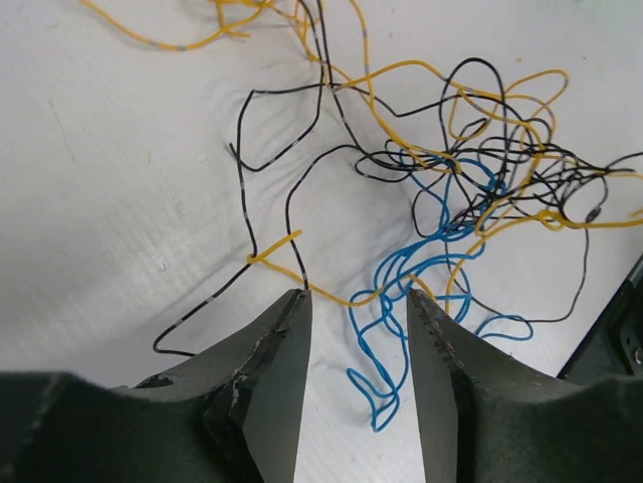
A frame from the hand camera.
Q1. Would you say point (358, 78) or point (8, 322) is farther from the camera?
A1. point (358, 78)

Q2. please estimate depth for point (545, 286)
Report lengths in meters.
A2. 0.297 meters

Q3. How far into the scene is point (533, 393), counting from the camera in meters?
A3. 0.061 meters

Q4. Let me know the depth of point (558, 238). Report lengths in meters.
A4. 0.309 meters

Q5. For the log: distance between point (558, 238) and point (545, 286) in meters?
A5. 0.039 meters

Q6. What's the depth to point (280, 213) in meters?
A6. 0.209 meters

